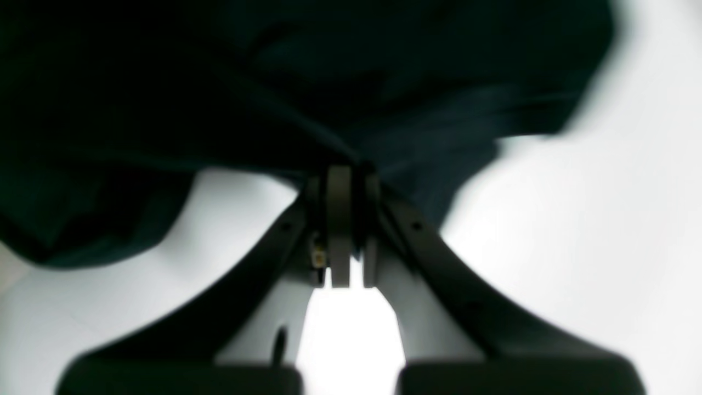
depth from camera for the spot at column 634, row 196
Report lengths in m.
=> around 0.26 m
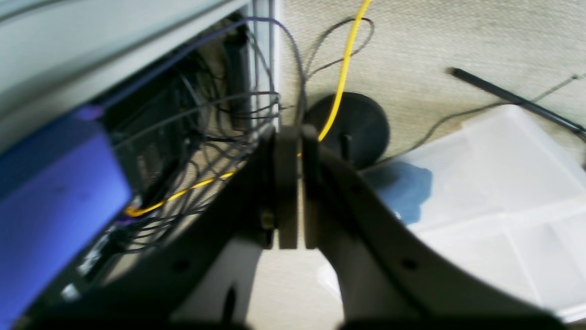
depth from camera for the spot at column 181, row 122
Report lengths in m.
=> around 0.64 m
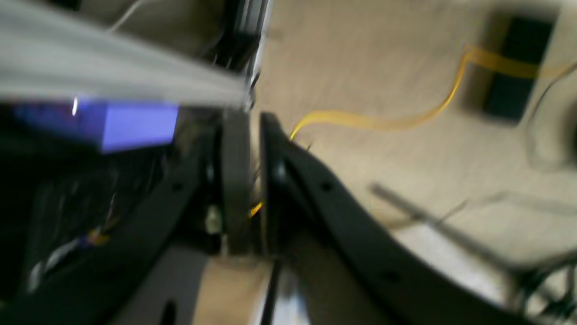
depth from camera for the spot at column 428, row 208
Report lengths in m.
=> around 0.79 m
